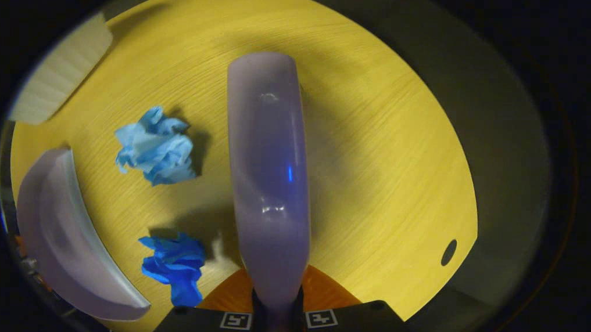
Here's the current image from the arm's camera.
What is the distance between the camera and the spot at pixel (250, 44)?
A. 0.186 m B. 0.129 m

B

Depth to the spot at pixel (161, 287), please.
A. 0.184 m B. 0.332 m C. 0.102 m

C

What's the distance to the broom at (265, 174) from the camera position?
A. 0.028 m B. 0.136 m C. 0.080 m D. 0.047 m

C

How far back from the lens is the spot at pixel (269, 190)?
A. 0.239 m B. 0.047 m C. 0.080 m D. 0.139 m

C

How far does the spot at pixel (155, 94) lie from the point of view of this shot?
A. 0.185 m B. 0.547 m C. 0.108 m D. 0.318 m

C

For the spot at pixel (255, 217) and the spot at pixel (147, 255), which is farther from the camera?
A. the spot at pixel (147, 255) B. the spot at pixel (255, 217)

A

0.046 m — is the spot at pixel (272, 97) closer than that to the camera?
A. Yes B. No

B

